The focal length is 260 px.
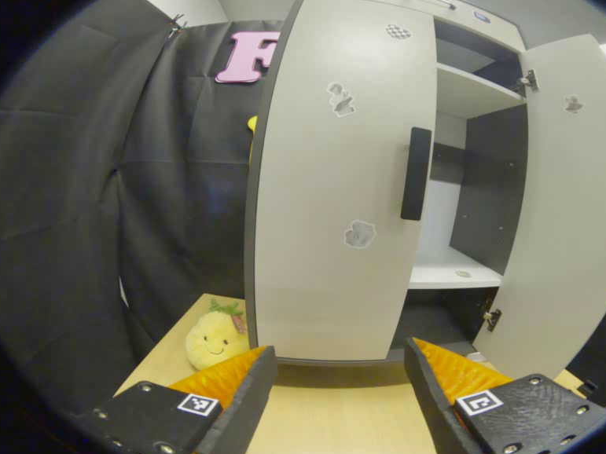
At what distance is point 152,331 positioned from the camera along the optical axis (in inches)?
35.38

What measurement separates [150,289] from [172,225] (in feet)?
1.065

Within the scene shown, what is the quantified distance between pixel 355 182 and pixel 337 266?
0.151m

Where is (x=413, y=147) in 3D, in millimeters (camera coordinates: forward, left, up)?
(298, -145, 123)

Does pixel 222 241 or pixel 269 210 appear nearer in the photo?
pixel 269 210

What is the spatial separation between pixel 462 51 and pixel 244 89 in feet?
2.464

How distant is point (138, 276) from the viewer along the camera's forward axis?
843 mm

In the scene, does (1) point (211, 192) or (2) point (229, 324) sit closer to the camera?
(2) point (229, 324)

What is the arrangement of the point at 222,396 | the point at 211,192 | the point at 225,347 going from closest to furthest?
the point at 222,396, the point at 225,347, the point at 211,192

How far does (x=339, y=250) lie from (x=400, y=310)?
176mm

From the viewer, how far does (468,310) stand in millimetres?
534

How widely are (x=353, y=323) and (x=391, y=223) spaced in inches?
8.52

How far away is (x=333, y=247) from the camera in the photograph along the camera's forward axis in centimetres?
38.3

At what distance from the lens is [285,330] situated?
1.407ft

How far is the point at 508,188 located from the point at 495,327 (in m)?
0.369

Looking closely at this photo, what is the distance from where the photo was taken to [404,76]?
1.009ft

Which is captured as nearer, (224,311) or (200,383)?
(200,383)

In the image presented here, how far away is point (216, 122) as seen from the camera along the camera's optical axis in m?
0.807

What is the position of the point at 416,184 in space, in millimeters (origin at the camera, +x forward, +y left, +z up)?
(309, -153, 65)

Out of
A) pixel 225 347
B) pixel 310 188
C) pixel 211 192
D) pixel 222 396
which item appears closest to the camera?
pixel 222 396

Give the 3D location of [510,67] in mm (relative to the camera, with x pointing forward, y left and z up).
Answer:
(310, -463, 431)

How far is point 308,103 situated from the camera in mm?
330

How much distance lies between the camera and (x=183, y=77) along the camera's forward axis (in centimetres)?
75.8
